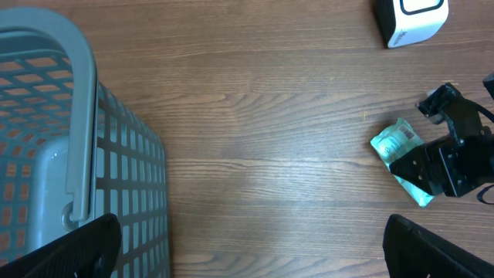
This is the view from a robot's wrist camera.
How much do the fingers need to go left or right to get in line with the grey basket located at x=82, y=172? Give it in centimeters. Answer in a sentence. Lining my fingers up with the grey basket located at x=82, y=172 takes a sideways move of 11.0 centimeters to the left.
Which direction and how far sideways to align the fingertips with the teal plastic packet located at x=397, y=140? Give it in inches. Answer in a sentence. Laterally, the teal plastic packet located at x=397, y=140 lies away from the gripper tips by 9.4 inches to the right.
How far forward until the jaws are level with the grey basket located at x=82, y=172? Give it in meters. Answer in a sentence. The fingertips would draw level with the grey basket located at x=82, y=172 after a forward move of 0.070 meters.
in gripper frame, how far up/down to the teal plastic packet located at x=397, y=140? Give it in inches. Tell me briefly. Move 4.1 inches down.
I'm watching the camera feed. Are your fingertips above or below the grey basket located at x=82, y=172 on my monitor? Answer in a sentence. The fingertips appear below the grey basket located at x=82, y=172 in the photo.
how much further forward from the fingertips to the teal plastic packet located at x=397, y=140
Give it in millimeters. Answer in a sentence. In the gripper's forward direction, the gap from the tips to the teal plastic packet located at x=397, y=140 measures 288 millimeters.
